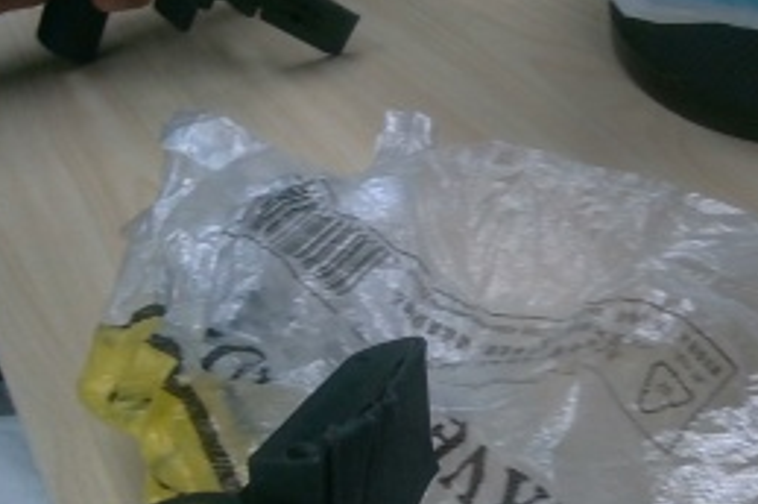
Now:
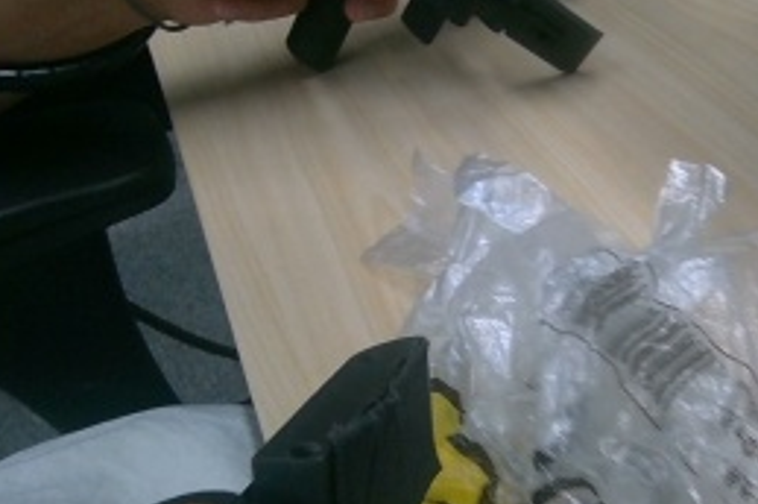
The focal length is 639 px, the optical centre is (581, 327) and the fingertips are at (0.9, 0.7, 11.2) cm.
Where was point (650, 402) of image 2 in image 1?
[323, 289]
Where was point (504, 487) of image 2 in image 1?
[195, 370]
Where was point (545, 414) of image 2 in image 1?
[216, 299]
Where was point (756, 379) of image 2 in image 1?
[426, 269]
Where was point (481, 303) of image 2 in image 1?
[188, 232]
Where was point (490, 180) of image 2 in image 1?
[188, 126]
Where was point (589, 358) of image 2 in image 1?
[259, 254]
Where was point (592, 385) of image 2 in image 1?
[261, 274]
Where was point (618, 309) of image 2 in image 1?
[294, 217]
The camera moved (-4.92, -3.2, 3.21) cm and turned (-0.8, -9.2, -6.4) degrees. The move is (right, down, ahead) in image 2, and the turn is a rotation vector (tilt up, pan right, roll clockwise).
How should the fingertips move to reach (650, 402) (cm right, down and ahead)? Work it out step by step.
In image 1: (323, 289)
Lens distortion: small
Corrected for the turn = (323, 289) rotated by (0.8, 9.2, 6.4) degrees = (441, 260)
Disparity in x = 441 − 650 = -209 px
Pixels from centre = 441 − 581 = -140 px
Depth = (focal length × move right − pixels from centre × move ahead) / disparity = (639 × (-4.92) − (-140) × 3.21) / (-209) = (-3143.88 − (-449.4)) / (-209) = -2694.48 / (-209) = 12.9 cm
Right of the camera = (x − centre x) × depth / focal length = (650 − 581) × 12.9 / 639 = 1.4 cm
Down from the camera = (y − centre y) × depth / focal length = (402 − 327) × 12.9 / 639 = 1.5 cm
From the fingertips = (right, down, depth) − fingertips = (1.4, 1.5, 12.9) − (0.9, 0.7, 11.2) = (0.5, 0.8, 1.7) cm
Would closing now pinch that exact spot? maybe
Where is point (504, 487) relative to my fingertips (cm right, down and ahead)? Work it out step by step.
In image 1: (195, 370)
Lens distortion: small
Corrected for the turn = (195, 370) rotated by (0.8, 9.2, 6.4) degrees = (322, 324)
Disparity in x = 322 − 504 = -182 px
Pixels from centre = 322 − 581 = -259 px
Depth = (focal length × move right − pixels from centre × move ahead) / disparity = (639 × (-4.92) − (-259) × 3.21) / (-182) = (-3143.88 − (-831.39)) / (-182) = -2312.49 / (-182) = 12.7 cm
Right of the camera = (x − centre x) × depth / focal length = (504 − 581) × 12.7 / 639 = -1.5 cm
Down from the camera = (y − centre y) × depth / focal length = (487 − 327) × 12.7 / 639 = 3.2 cm
From the fingertips = (right, down, depth) − fingertips = (-1.5, 3.2, 12.7) − (0.9, 0.7, 11.2) = (-2.4, 2.5, 1.5) cm
Would closing now pinch that exact spot? no
